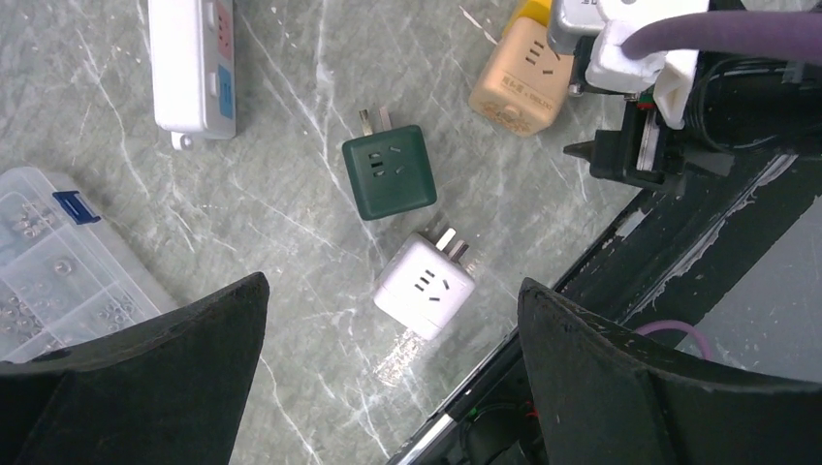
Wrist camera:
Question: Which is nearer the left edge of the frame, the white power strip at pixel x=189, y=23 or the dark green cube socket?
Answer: the white power strip

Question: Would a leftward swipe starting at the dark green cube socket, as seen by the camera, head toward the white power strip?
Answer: yes

